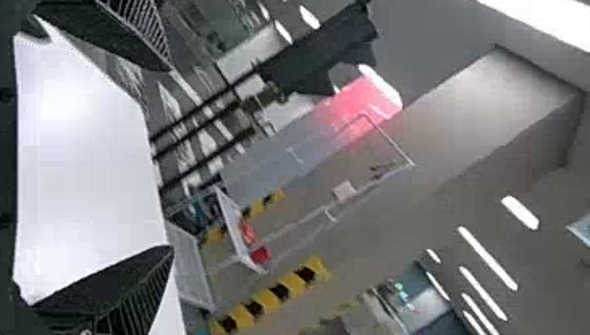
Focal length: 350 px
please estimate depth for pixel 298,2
7.18 m
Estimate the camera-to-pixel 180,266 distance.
2.15 m
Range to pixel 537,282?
4.41 m
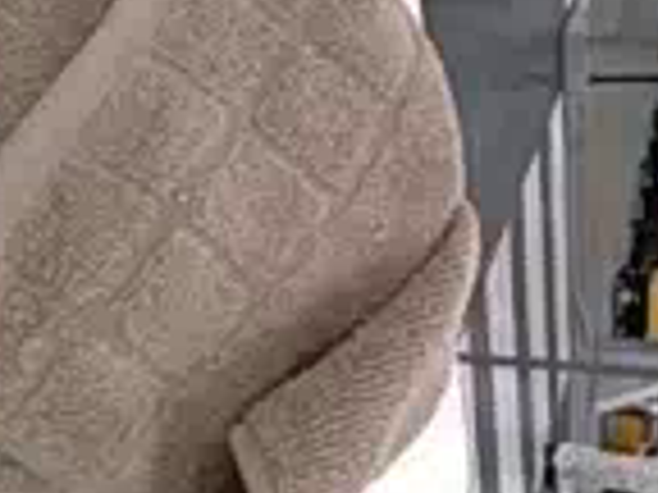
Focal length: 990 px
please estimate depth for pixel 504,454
5.37 m
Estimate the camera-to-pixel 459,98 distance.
4.10 m
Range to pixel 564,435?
7.27 m
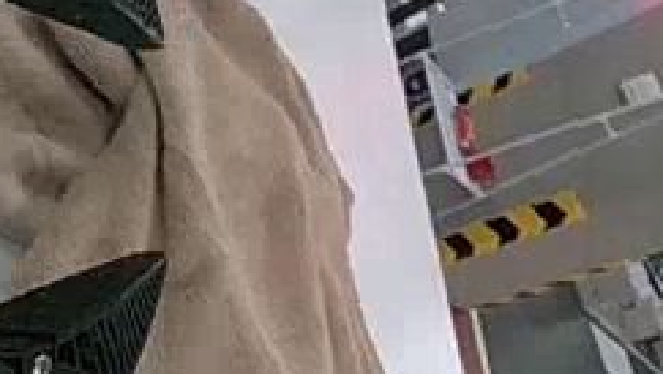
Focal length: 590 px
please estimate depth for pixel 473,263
2.44 m
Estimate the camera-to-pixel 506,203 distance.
2.27 m
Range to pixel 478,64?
2.57 m
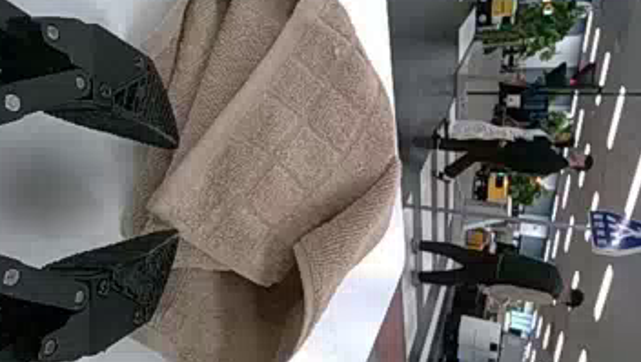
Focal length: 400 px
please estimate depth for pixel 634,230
2.80 m
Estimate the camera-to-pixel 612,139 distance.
7.63 m
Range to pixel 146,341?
0.25 m
